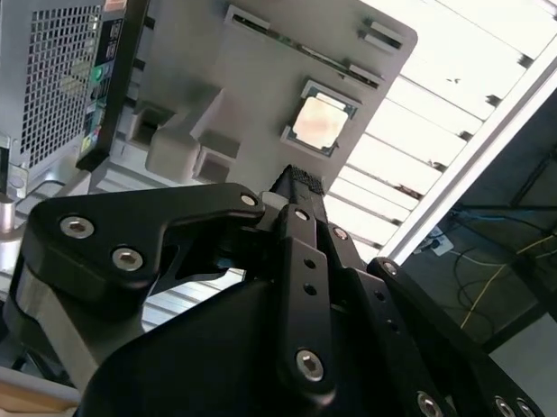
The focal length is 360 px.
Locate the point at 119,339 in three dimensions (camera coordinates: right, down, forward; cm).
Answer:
(-3.1, 2.5, 6.9)

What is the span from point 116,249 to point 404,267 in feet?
5.094

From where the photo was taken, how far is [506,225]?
1341 mm

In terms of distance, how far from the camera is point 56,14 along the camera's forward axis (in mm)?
206

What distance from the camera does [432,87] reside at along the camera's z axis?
1.110 feet

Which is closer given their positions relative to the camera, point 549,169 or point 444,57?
point 444,57

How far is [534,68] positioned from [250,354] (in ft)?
1.255

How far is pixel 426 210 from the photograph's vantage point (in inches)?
16.13

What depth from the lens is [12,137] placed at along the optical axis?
0.214 metres

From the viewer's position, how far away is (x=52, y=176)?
0.290 meters

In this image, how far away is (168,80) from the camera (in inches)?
13.25

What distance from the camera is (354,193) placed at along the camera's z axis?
15.82 inches

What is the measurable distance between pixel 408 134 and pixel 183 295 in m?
0.345

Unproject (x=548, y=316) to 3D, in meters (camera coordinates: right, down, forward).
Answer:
(1.177, 0.472, 1.555)

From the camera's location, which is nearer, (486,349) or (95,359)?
(95,359)

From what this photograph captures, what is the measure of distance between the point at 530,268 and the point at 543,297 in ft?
0.485

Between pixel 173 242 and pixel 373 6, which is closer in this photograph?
pixel 173 242

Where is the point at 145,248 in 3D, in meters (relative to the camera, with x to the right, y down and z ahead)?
(-0.029, 0.009, 0.078)

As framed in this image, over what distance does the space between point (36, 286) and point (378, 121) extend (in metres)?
0.336

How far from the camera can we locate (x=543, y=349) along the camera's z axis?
5.029 ft

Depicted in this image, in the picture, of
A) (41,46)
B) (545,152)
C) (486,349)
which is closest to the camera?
(41,46)

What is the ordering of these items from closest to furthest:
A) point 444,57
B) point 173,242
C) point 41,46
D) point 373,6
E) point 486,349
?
1. point 173,242
2. point 41,46
3. point 373,6
4. point 444,57
5. point 486,349

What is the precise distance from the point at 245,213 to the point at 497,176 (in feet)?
4.586
